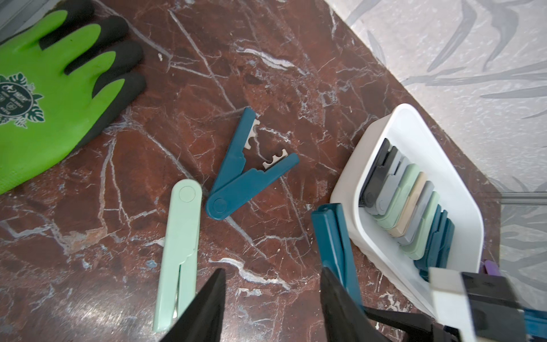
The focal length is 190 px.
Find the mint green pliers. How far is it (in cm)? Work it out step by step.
Position in the image: (180, 236)
Endpoints: (162, 254), (196, 258)
Size in pixels = sqrt((196 - 162)**2 + (258 - 254)**2) = 34 px
Actual size ~ 3.4 cm
Depth = focal length * actual size / size in pixels = 190 * 3.4 / 34 = 19.0 cm
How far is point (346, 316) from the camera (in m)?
0.064
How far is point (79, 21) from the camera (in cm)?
19.4
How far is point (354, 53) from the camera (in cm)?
39.7
